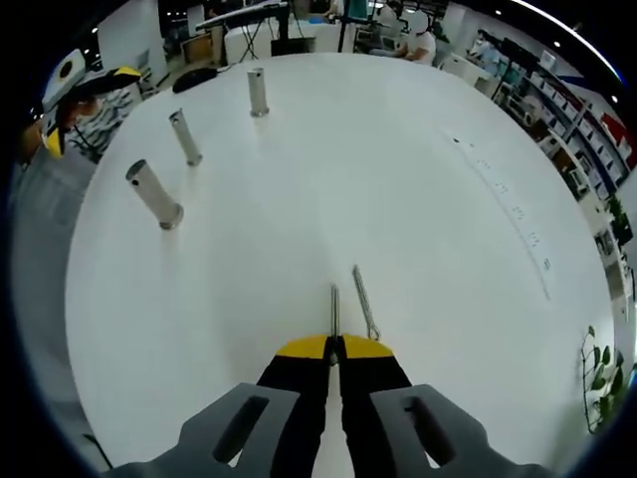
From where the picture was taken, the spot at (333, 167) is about 188 millimeters away.
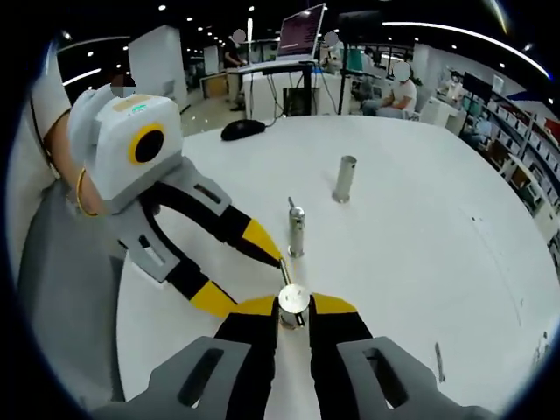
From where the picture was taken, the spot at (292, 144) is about 375 millimeters away.
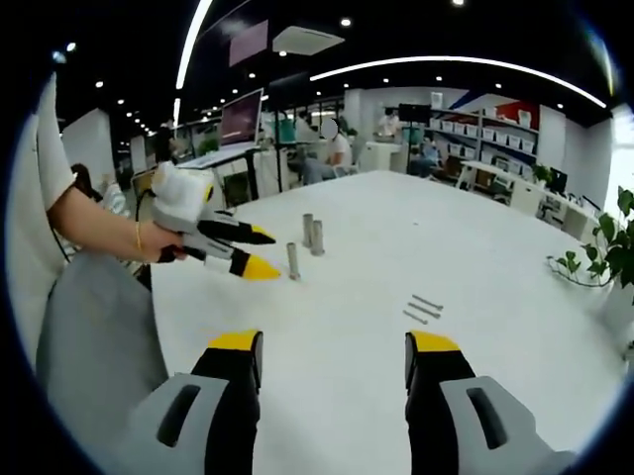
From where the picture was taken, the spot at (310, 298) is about 300 millimeters away.
